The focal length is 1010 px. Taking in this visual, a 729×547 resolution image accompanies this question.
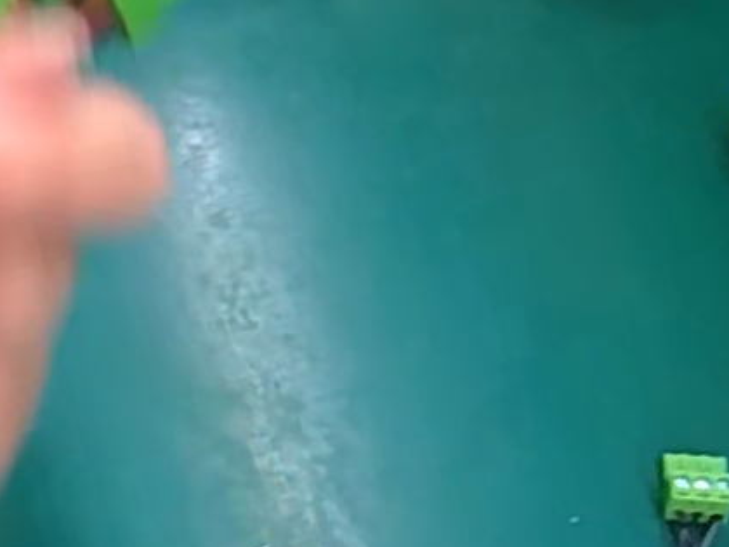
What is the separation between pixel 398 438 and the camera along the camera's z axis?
0.962ft

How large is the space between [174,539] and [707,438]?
15.6cm

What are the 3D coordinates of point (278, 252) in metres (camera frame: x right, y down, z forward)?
(-0.027, -0.006, 0.315)

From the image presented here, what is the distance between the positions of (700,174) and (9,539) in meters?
0.24

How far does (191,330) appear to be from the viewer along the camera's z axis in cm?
29.8

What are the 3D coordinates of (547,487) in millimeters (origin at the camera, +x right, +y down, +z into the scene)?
(50, 60, 294)

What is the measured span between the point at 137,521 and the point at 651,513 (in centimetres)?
14.2

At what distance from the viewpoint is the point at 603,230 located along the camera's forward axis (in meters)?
0.34

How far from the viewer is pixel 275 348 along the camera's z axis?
30.1 centimetres

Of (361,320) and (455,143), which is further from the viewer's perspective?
(455,143)

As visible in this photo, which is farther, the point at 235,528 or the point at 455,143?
the point at 455,143

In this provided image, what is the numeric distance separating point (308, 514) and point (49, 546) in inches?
2.81

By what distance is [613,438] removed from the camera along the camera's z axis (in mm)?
303

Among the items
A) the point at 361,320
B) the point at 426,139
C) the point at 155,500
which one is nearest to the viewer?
the point at 155,500

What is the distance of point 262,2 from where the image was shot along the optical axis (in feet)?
1.17

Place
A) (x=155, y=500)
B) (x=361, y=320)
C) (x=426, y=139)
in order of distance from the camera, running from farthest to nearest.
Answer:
1. (x=426, y=139)
2. (x=361, y=320)
3. (x=155, y=500)

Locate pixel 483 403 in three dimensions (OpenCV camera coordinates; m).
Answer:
(0.033, 0.038, 0.302)

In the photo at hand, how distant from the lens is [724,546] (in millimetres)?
300

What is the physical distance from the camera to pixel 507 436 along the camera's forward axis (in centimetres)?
29.9

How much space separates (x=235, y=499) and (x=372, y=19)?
17.6 cm

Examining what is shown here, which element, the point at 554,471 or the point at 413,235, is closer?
the point at 554,471

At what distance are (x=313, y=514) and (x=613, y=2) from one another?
21.5 cm

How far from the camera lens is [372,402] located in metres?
0.30
